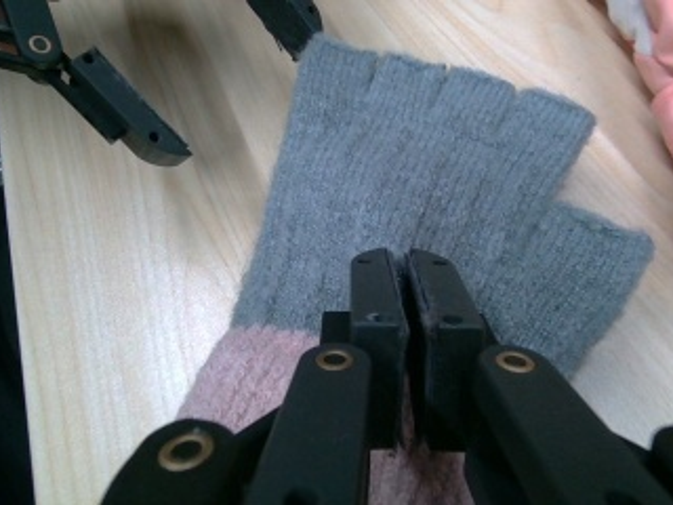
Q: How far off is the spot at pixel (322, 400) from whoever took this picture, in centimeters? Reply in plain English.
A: The spot at pixel (322, 400) appears at a camera distance of 6.0 centimeters.
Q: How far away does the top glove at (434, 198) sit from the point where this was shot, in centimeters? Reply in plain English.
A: From where the picture was taken, the top glove at (434, 198) is about 12.7 centimeters away.
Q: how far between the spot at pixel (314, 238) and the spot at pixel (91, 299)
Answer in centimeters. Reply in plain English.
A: Measured point to point, the spot at pixel (314, 238) and the spot at pixel (91, 299) are 9.8 centimeters apart.
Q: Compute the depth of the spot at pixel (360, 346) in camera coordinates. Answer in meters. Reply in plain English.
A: The spot at pixel (360, 346) sits 0.076 meters from the camera.
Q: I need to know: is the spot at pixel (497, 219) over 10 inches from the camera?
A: no
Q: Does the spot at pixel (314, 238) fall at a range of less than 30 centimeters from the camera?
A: yes
